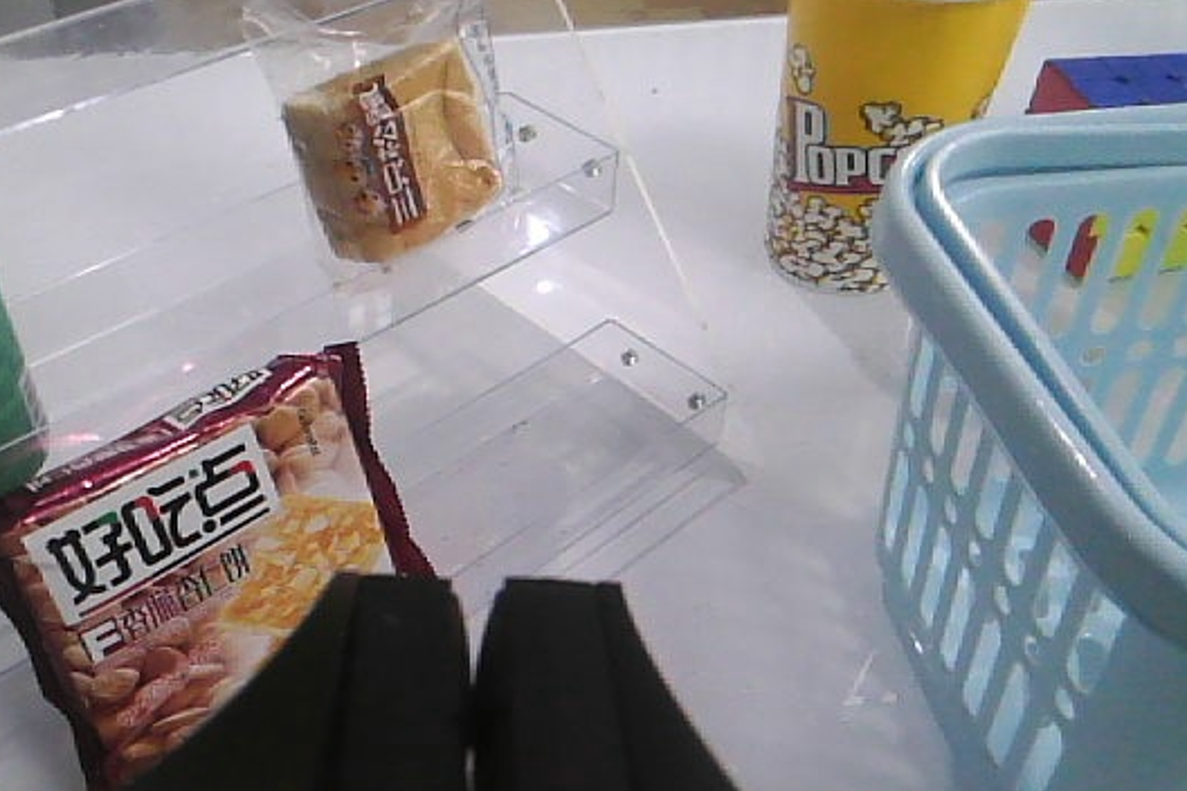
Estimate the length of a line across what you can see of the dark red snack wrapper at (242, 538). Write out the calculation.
True size ≈ 13.5 cm
Endpoints: (32, 657), (379, 461)
Apparent size = √((379 − 32)² + (657 − 461)²) = 399 px
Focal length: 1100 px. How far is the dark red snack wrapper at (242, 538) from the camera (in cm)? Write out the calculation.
Distance from the camera = focal length × true size ÷ apparent size = 1100 × 13.5 ÷ 399 = 37.2 cm
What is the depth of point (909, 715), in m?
0.426
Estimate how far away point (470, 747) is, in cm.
9.0
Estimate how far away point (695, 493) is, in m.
0.513
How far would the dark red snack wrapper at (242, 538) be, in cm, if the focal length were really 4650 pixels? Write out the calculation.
Distance from the camera = focal length × true size ÷ apparent size = 4650 × 13.5 ÷ 399 = 157.3 cm
